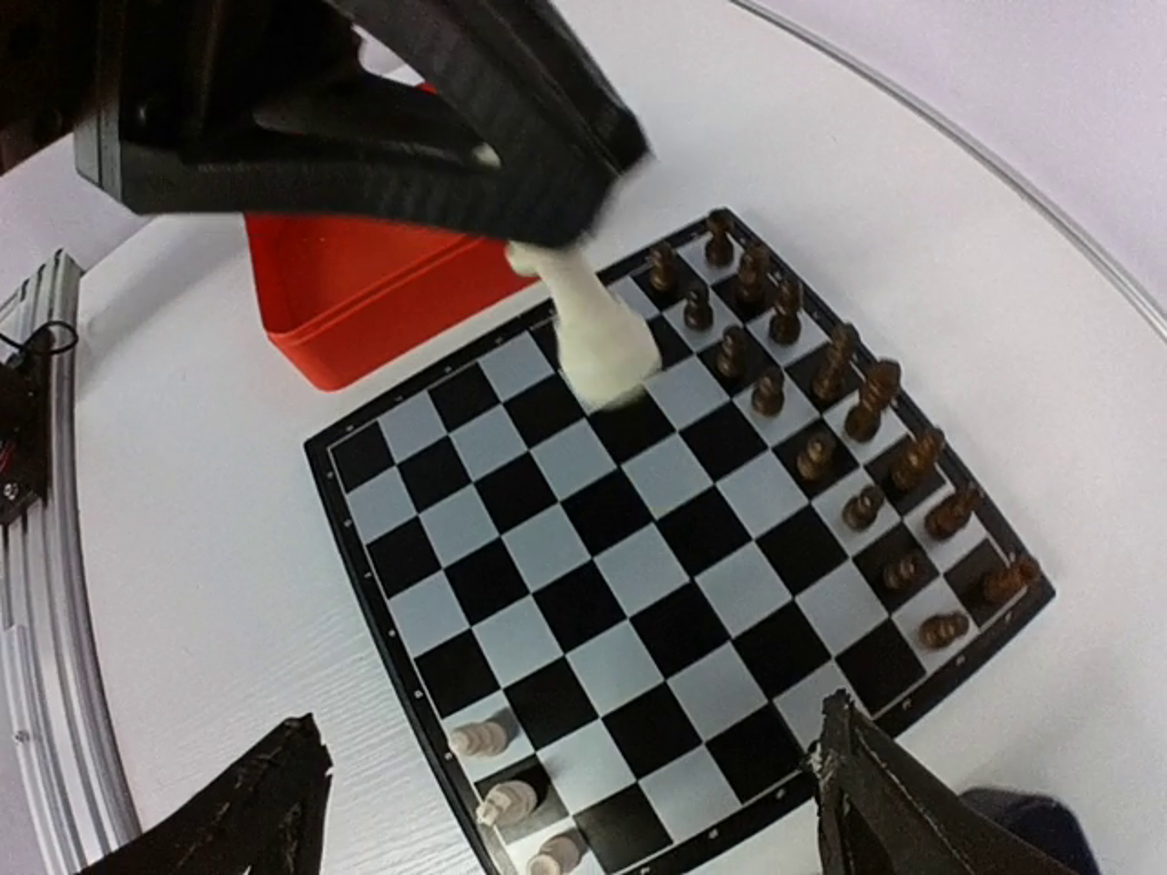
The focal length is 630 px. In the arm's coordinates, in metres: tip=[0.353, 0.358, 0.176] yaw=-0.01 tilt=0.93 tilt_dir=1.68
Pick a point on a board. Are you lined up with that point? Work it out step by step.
Board: at (626, 584)
Spot straight below the gripper: (634, 736)
Gap right in the picture ~ -0.001 m
Gap up in the picture ~ 0.067 m
Picture right, in the arm's axes = (cos(yaw), sin(yaw)) = (cos(-0.01), sin(-0.01)) = (1.000, -0.010)
Picture up, in the arm's axes = (-sin(yaw), cos(yaw)) = (0.010, 1.000)
Move = gap right * picture right + gap up * picture up = -0.001 * (1.000, -0.010) + 0.067 * (0.010, 1.000) = (0.000, 0.067) m
Goal = tip + move = (0.353, 0.358) + (0.000, 0.067) = (0.353, 0.425) m
Distance to move = sqrt(0.000**2 + 0.067**2) = 0.067 m
Lined up (within 0.02 m)? 0.067 >= 0.02, so no
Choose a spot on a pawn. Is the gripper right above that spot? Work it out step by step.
Pawn: at (768, 400)
Spot straight below the gripper: (634, 736)
Gap right in the picture ~ 0.072 m
Gap up in the picture ~ 0.145 m
Picture right, in the arm's axes = (cos(yaw), sin(yaw)) = (cos(-0.01), sin(-0.01)) = (1.000, -0.010)
Picture up, in the arm's axes = (-sin(yaw), cos(yaw)) = (0.010, 1.000)
Move = gap right * picture right + gap up * picture up = 0.072 * (1.000, -0.010) + 0.145 * (0.010, 1.000) = (0.073, 0.144) m
Goal = tip + move = (0.353, 0.358) + (0.073, 0.144) = (0.426, 0.502) m
Distance to move = sqrt(0.073**2 + 0.144**2) = 0.161 m
Lined up (within 0.02 m)? 0.161 >= 0.02, so no
